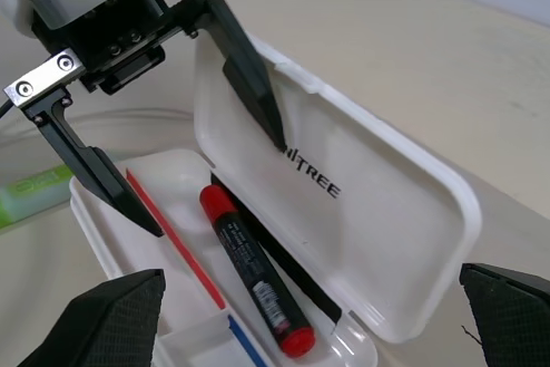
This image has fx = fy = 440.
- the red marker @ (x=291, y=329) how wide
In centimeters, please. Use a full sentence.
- The breadth of the red marker @ (x=291, y=329) is about 1.6 cm.
